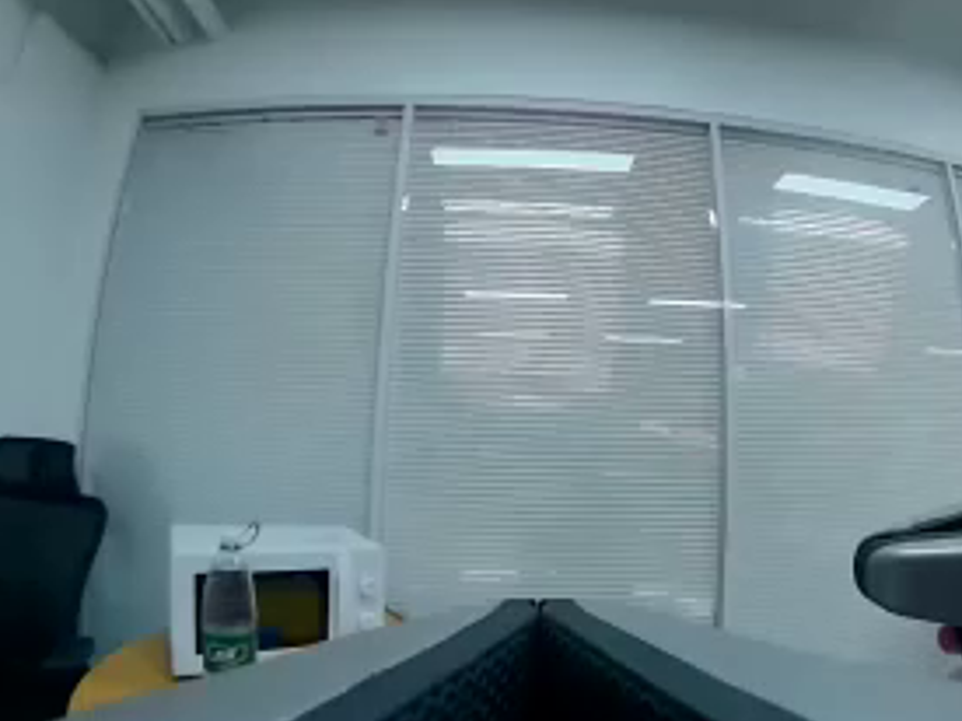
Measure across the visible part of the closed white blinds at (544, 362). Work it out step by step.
Physical size ≈ 107.4 cm
Edges: (386, 353), (722, 373)
Size in the image = sqrt((722 - 386)^2 + (373 - 353)^2) = 337 px
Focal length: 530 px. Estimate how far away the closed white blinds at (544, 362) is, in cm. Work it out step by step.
Distance from the camera = focal length * physical size / size in the image = 530 * 107.4 / 337 = 168.9 cm
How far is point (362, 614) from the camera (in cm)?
102.8
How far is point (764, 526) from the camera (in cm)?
157.0
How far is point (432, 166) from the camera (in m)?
1.73
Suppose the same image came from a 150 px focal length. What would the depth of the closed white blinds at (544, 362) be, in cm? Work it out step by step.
Distance from the camera = focal length * physical size / size in the image = 150 * 107.4 / 337 = 47.8 cm
